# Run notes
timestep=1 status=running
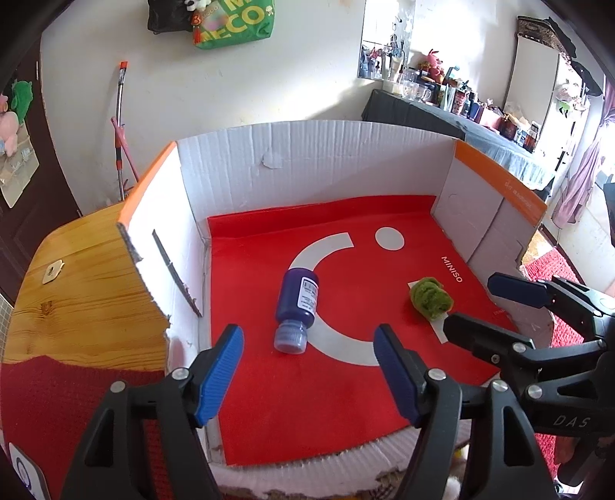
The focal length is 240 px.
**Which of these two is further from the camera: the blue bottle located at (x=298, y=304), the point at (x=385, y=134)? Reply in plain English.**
That's the point at (x=385, y=134).

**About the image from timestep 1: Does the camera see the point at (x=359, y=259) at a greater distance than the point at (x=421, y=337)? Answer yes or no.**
Yes

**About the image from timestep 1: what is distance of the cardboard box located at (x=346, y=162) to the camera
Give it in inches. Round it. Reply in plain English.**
8 inches or so.

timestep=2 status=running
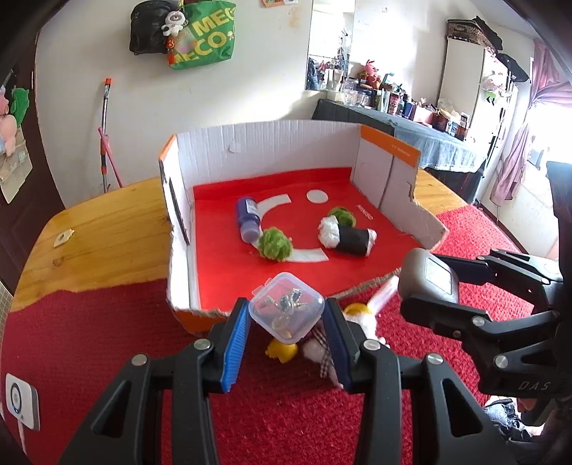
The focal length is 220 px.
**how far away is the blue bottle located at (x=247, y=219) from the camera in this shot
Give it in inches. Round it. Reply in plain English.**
Close to 10 inches.

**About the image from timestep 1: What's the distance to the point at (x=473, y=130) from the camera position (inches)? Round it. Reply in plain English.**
Somewhere near 25 inches.

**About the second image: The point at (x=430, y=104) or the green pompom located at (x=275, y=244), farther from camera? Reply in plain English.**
That would be the point at (x=430, y=104).

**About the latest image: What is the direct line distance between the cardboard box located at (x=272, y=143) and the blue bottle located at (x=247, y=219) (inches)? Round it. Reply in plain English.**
I get 5 inches.

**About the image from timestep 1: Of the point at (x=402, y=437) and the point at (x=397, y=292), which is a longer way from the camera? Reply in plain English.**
It's the point at (x=397, y=292).

